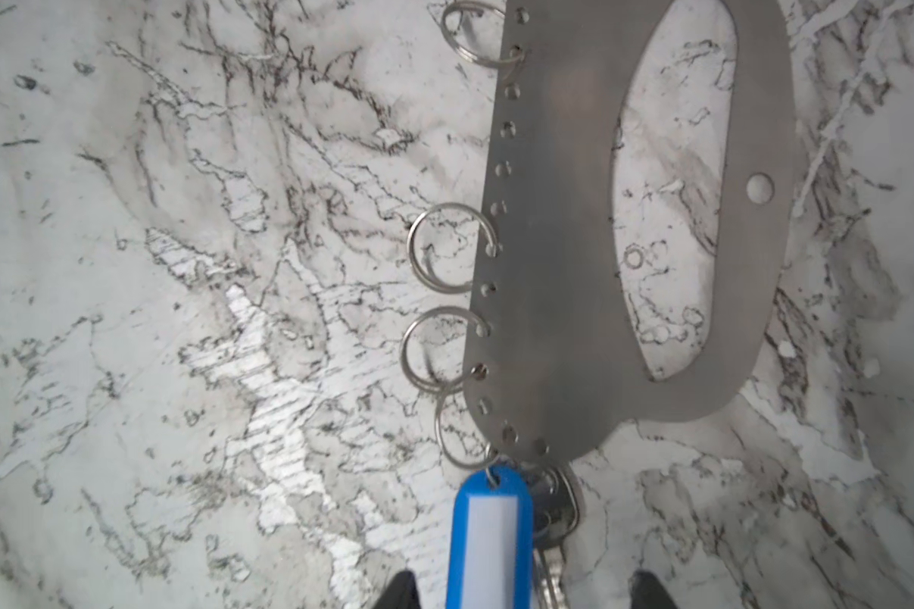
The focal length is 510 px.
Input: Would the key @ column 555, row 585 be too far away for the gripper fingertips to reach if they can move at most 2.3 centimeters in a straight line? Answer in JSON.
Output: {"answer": true}
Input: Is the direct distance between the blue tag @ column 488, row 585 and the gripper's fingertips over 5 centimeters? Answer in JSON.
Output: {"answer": false}
